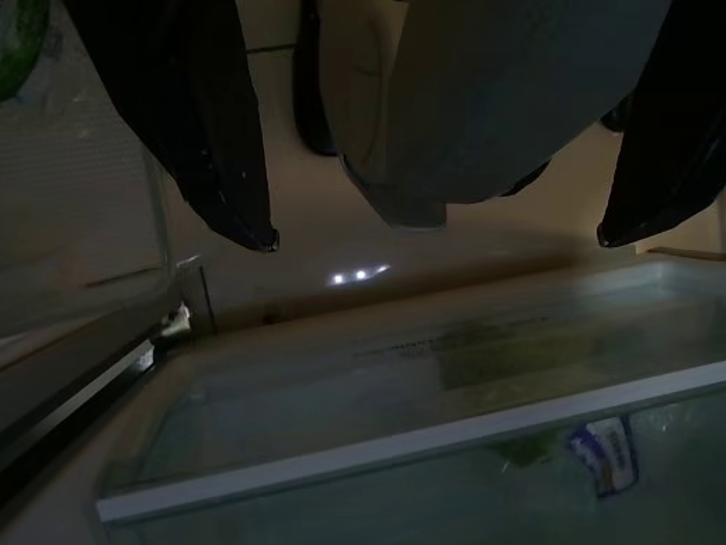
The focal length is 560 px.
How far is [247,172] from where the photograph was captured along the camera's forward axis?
97 mm

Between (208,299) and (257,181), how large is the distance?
20.91 inches

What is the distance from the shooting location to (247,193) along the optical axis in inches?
3.81

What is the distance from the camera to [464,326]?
49.2cm

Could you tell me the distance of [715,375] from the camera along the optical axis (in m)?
0.316

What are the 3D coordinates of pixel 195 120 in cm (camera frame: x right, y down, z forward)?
(-2.3, -2.1, 7.8)

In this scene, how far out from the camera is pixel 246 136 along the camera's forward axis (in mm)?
96

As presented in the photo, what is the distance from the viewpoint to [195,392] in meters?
0.436

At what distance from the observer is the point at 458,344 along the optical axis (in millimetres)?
455

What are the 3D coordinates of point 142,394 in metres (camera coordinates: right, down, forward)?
(-0.150, 0.083, 0.382)

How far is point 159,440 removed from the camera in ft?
1.073

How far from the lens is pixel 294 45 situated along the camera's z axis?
1.929 ft

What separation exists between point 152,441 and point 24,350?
3.87 inches

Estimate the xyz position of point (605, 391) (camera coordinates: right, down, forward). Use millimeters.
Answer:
(137, 67, 303)
